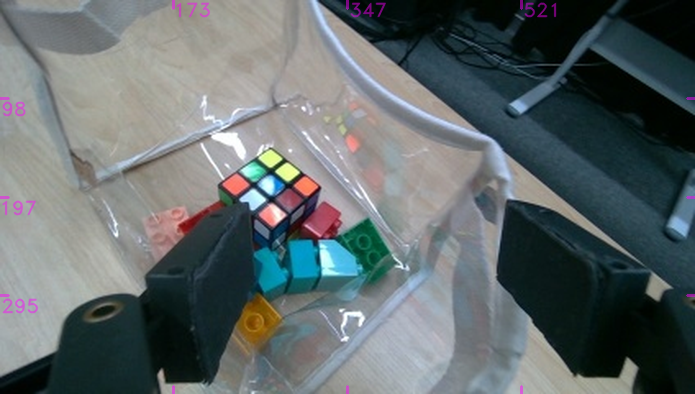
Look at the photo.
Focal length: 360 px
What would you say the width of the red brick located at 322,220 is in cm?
I'd estimate 2.7 cm.

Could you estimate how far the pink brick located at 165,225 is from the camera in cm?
It's roughly 27.2 cm from the lens.

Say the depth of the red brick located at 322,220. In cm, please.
Somewhere near 29.5 cm.

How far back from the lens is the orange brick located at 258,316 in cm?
25.1 cm from the camera.

